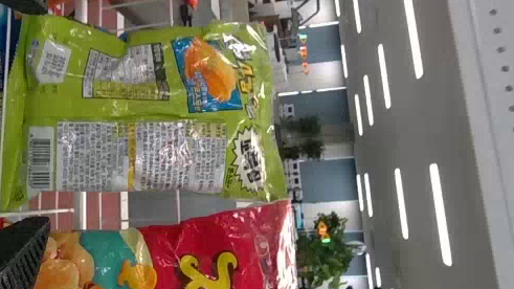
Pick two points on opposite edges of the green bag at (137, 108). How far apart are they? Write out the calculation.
True size ≈ 21.1 cm
Edges: (2, 113), (272, 104)
Size in the image = √((272 - 2)² + (113 - 104)²) = 270 px
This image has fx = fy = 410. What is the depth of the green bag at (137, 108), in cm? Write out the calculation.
Distance from the camera = focal length × true size / size in the image = 410 × 21.1 / 270 = 32.0 cm
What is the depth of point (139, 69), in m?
0.330
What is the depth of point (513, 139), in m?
0.294
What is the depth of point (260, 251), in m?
0.309
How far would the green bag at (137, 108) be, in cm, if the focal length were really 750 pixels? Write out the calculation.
Distance from the camera = focal length × true size / size in the image = 750 × 21.1 / 270 = 58.6 cm
